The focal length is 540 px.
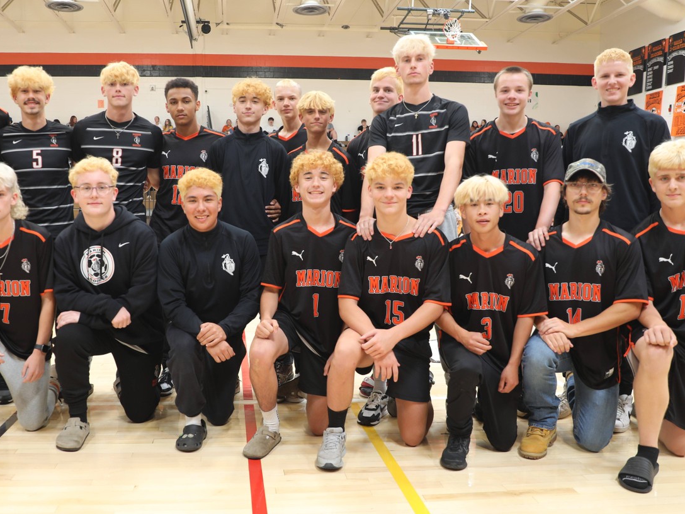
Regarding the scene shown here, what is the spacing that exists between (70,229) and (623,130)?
149 inches

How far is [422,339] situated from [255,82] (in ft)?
7.59

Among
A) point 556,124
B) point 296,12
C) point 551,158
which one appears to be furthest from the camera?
point 556,124

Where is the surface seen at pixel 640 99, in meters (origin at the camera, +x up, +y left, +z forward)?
(5.61, -10.57, 20.57)

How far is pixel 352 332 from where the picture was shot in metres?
3.12

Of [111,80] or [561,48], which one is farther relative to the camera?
[561,48]

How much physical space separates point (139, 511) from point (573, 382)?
2.92m

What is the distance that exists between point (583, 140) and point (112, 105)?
11.3 feet

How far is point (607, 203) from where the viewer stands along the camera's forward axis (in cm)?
387

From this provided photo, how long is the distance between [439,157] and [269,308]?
1573 millimetres

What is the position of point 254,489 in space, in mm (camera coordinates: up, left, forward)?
(-1158, 443, 2676)

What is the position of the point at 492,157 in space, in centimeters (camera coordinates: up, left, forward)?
(70, -105, 395)

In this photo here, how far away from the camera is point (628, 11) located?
21054 mm

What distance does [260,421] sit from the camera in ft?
11.8

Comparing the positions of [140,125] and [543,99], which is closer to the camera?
[140,125]

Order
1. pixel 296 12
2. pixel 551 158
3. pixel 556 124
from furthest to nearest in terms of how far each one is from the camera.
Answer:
pixel 556 124 → pixel 296 12 → pixel 551 158

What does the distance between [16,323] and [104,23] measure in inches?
801

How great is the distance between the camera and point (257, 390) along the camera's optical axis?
3.13 metres

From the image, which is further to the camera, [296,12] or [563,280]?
[296,12]

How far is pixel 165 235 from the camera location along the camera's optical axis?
4.18 m

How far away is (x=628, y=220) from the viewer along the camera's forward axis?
393 centimetres

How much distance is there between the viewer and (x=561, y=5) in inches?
817

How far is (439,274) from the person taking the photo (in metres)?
3.18
